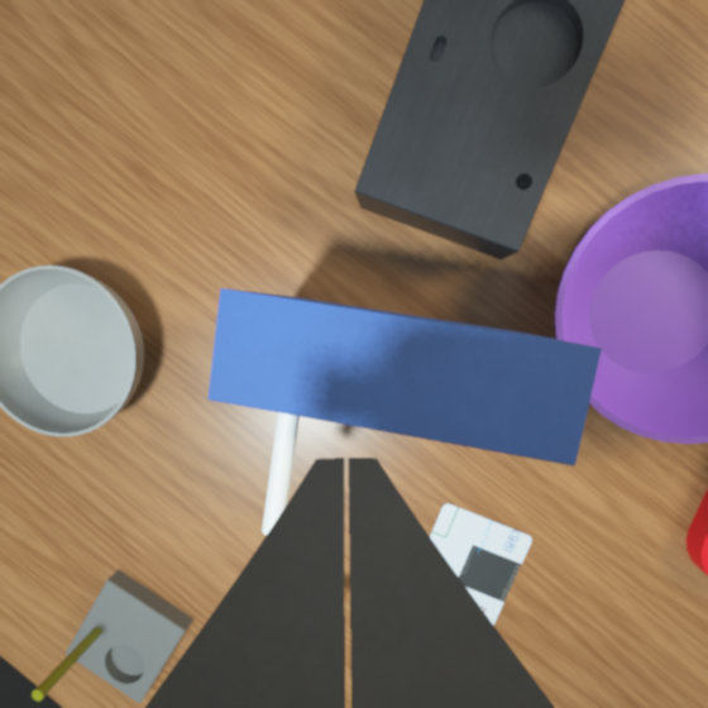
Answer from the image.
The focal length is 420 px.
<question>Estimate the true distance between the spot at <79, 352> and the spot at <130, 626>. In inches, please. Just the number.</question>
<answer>6.9</answer>
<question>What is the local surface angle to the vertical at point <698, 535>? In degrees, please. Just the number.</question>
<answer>1</answer>
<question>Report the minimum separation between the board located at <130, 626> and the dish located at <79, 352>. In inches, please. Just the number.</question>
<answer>3.8</answer>
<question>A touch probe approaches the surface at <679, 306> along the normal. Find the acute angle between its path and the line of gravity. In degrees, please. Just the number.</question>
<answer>0</answer>
